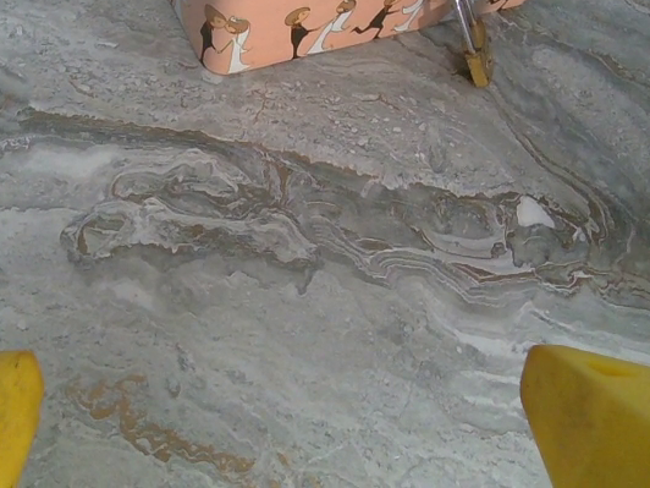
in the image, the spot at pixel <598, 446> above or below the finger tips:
below
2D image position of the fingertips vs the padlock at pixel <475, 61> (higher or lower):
lower
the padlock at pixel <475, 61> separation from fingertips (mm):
231
